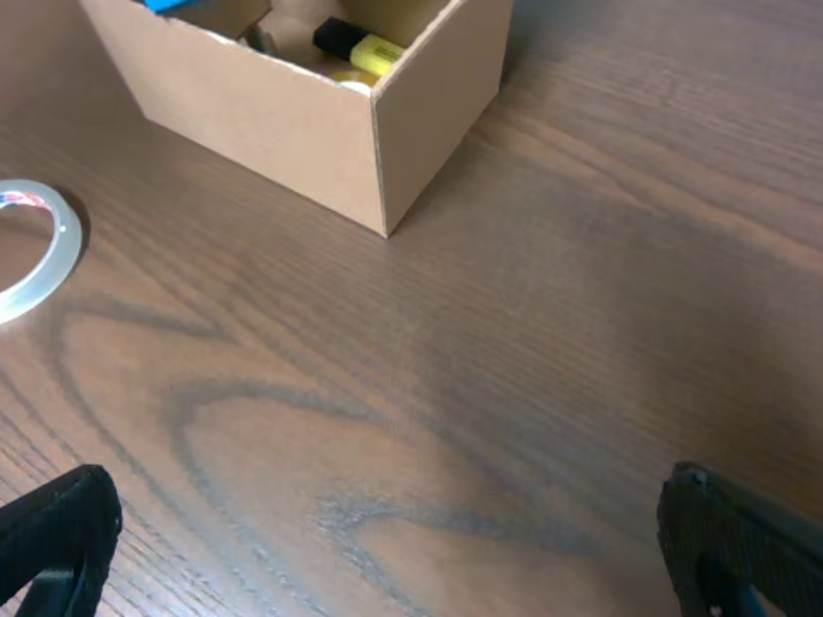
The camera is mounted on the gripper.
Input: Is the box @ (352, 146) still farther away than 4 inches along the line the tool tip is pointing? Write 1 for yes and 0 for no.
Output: 1
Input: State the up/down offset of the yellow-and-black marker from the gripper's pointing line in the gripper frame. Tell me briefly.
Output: 3.1 inches up.
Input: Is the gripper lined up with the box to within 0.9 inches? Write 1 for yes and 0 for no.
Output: 0
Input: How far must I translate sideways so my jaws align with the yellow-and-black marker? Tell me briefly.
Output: That's 1.2 inches to the left.
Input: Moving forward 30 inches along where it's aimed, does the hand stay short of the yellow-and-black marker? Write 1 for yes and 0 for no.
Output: 0
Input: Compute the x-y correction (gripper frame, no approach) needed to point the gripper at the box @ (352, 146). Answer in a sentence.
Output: The gripper should go 0.6 inches to the left and 1.2 inches up.
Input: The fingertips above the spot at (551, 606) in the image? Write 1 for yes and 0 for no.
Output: 1.
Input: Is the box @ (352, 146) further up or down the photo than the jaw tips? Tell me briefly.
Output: In the photo, the box @ (352, 146) appears further up.
